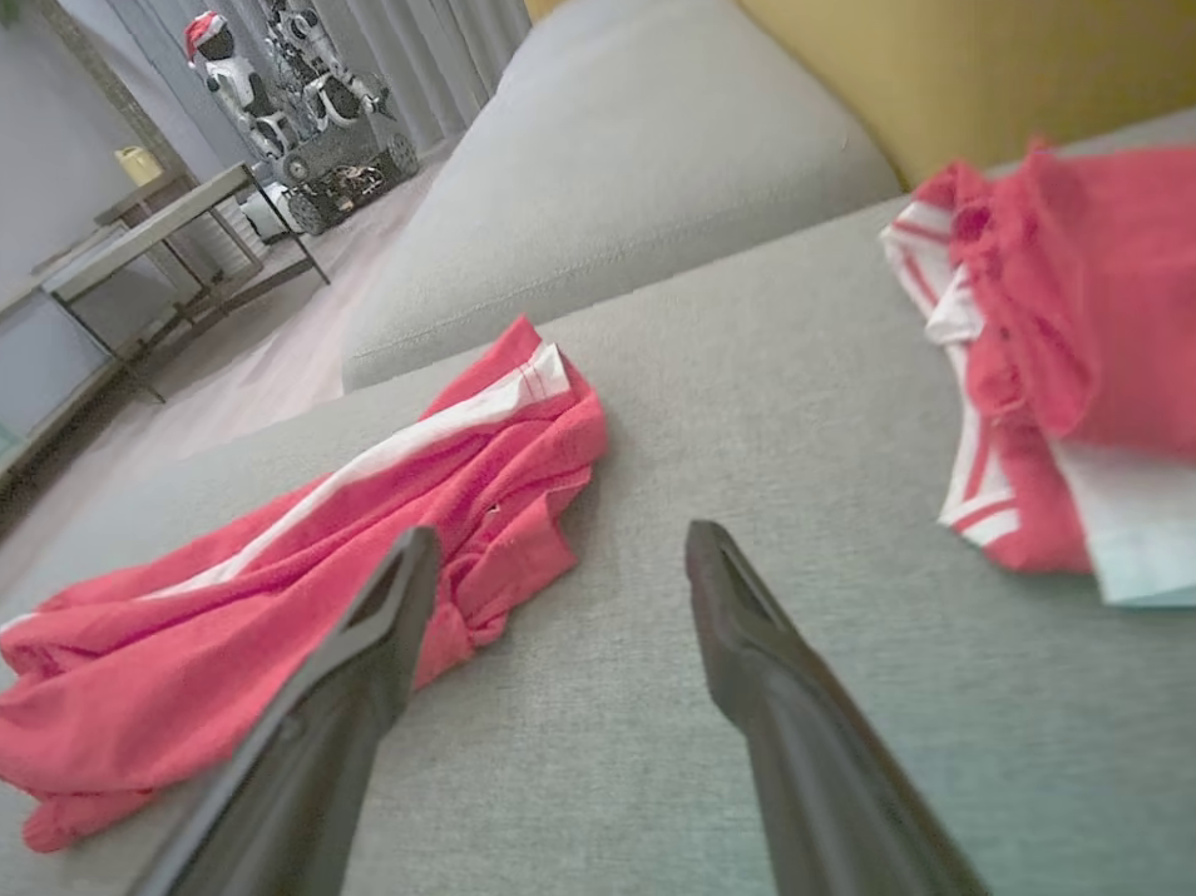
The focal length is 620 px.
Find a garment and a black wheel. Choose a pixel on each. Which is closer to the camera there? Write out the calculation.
Garment: pixel (154, 653), depth ≈ 22.1 cm
Black wheel: pixel (310, 211), depth ≈ 300.8 cm
Depths: 22.1 < 300.8
Closer to the camera: garment
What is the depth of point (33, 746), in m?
0.219
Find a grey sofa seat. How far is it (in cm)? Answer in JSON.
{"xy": [1118, 741], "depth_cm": 12.4}
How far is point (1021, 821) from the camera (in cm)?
12.4
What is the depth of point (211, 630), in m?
0.218
